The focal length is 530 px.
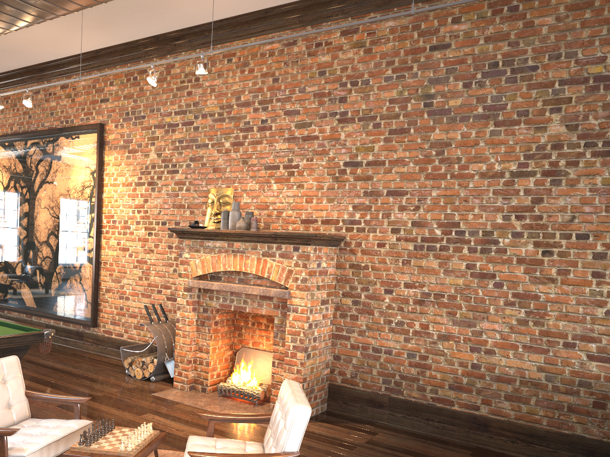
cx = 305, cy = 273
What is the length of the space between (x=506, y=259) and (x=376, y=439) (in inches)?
80.3

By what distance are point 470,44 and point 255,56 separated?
2.54 meters

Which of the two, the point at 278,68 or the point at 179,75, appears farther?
the point at 179,75

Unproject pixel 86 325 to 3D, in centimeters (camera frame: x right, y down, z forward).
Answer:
(-326, 78, 788)

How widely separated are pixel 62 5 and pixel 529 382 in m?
5.15

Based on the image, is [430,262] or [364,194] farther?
[364,194]

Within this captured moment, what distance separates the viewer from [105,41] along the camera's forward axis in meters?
7.18

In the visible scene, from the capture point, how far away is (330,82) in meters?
5.69

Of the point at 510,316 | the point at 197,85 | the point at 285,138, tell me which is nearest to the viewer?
the point at 510,316

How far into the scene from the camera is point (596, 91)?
4355mm

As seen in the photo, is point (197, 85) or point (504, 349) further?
point (197, 85)

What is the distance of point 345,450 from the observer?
182 inches

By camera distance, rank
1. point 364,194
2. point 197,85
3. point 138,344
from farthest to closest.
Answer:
1. point 138,344
2. point 197,85
3. point 364,194

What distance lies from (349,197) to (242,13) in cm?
253

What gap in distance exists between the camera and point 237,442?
140 inches

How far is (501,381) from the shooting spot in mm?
4785

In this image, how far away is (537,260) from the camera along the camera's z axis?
461 cm

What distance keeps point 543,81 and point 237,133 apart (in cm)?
340

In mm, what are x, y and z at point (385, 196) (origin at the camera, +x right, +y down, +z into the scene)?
(820, -782, 5366)

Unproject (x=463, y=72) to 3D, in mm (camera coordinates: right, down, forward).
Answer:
(1477, -1876, 4933)

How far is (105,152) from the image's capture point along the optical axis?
7723 mm

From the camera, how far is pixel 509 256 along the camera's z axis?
474 cm

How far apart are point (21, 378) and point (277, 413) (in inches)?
76.7
